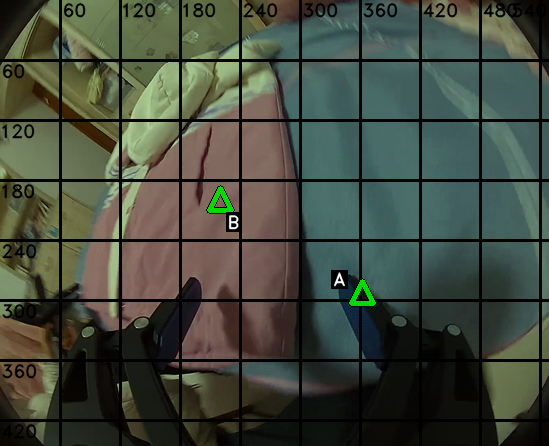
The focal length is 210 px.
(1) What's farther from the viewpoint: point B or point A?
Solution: point B
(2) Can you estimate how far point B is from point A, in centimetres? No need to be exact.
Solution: 14
